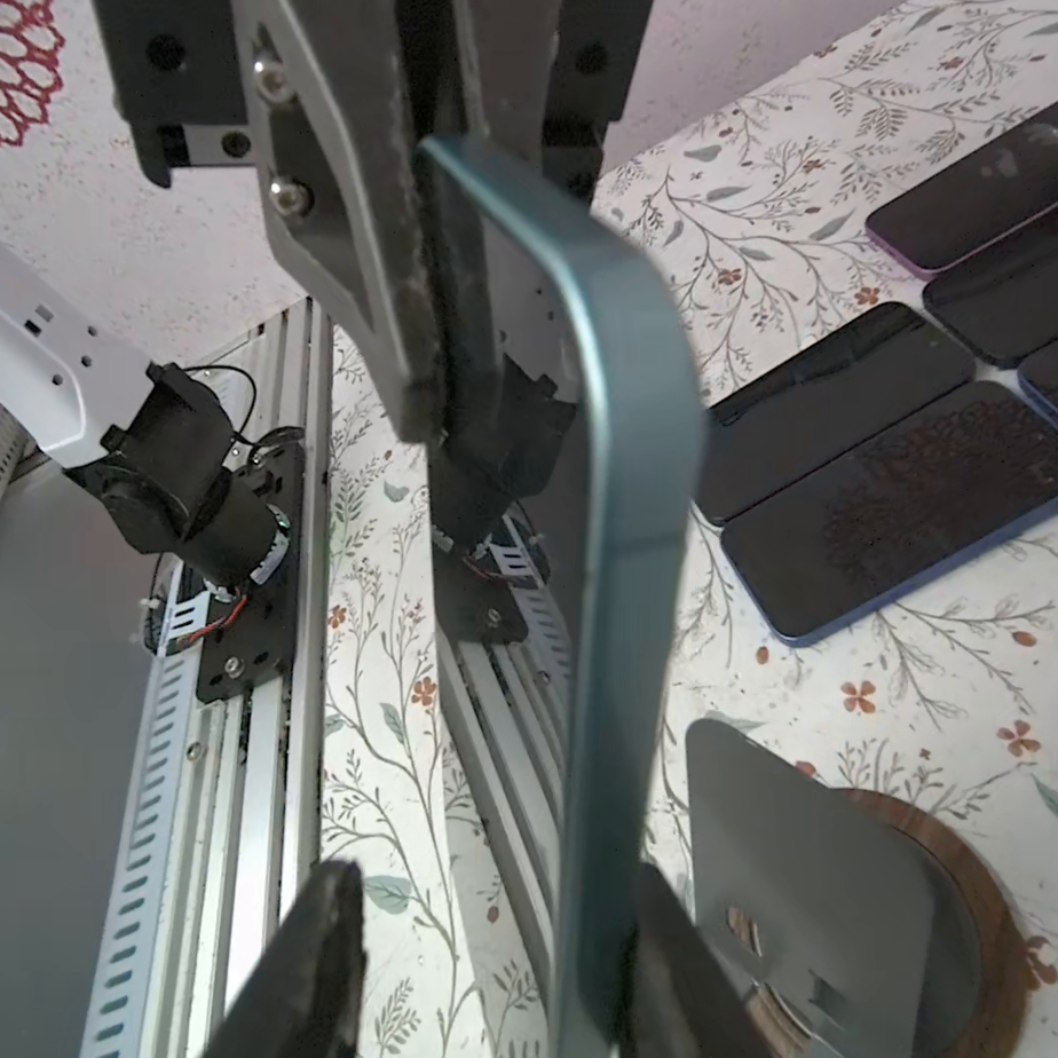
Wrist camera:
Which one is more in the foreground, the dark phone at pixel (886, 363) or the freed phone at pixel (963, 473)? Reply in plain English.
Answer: When the dark phone at pixel (886, 363) and the freed phone at pixel (963, 473) are compared by distance to the camera, the closer is the freed phone.
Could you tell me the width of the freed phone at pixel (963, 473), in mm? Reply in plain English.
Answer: From the image, the width of the freed phone at pixel (963, 473) is estimated at 70 mm.
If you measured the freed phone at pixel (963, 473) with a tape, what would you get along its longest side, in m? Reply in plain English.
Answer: Based on the photo, the length of the freed phone at pixel (963, 473) is estimated at 0.146 m.
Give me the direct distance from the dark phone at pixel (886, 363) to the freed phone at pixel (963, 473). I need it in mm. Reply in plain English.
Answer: The straight-line distance between the dark phone at pixel (886, 363) and the freed phone at pixel (963, 473) is 74 mm.
